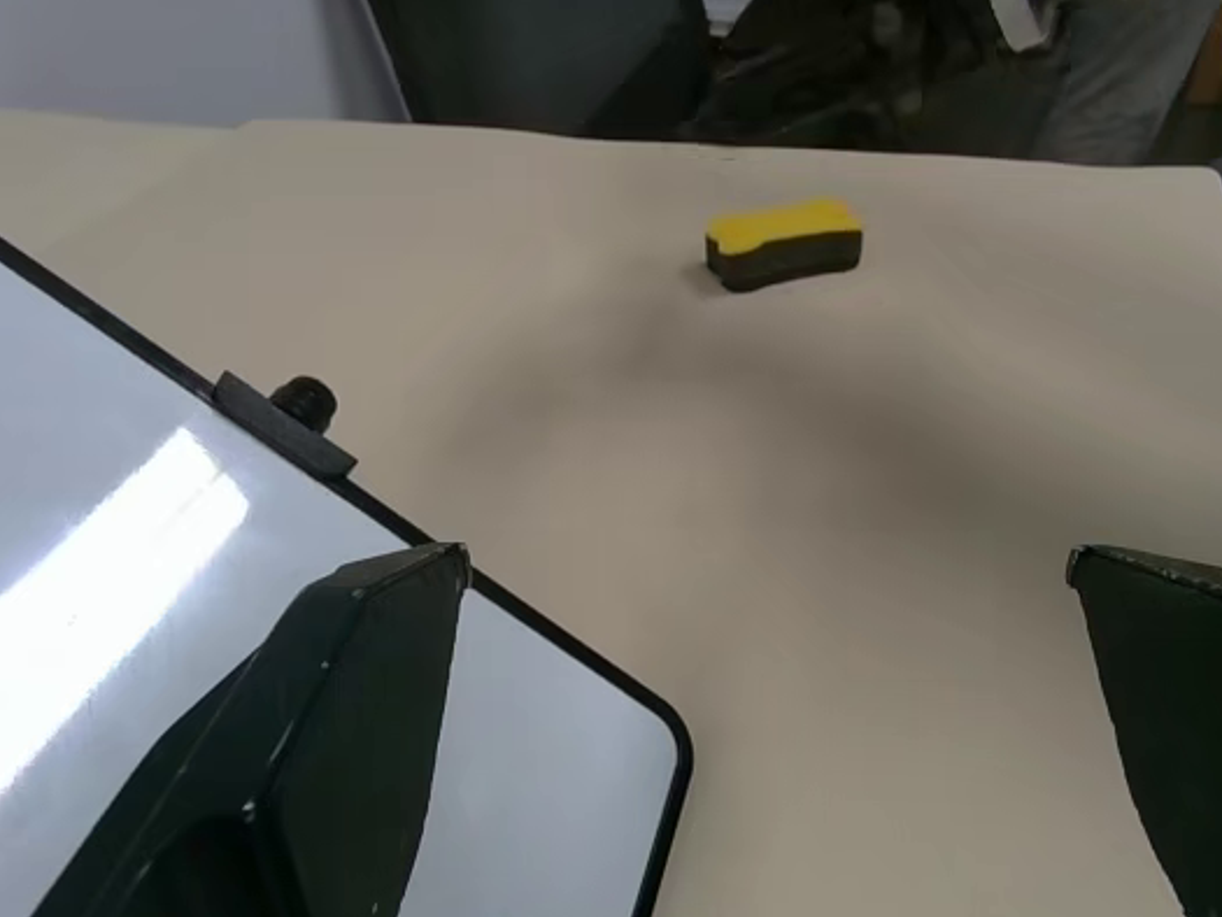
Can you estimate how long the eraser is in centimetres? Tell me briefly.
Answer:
Maybe 7.7 cm.
